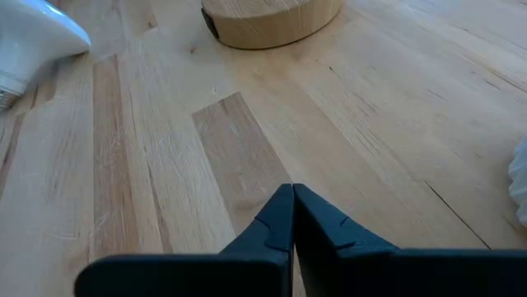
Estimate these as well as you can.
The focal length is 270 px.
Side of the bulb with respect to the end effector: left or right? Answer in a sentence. For alignment with the bulb, the direction of travel is left.
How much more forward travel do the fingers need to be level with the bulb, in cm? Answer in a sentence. For the fingertips to be even with the bulb, the arm must advance 21.1 cm.
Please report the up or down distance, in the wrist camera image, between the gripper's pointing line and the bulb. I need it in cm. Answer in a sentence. Viewed through the wrist-mounted camera, the bulb is displaced vertically from the gripper's boresight by 6.9 cm up.
